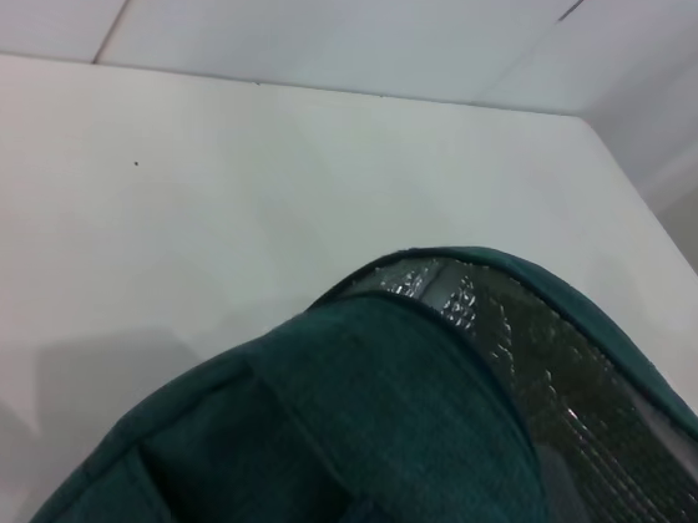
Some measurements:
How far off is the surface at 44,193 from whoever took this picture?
350mm
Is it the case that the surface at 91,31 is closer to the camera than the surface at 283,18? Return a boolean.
True
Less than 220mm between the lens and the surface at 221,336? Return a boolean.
False
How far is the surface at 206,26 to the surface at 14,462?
263mm
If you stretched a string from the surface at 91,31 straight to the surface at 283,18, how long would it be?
117mm
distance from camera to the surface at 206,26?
432mm
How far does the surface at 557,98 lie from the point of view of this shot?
791mm
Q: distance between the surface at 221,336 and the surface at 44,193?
106mm
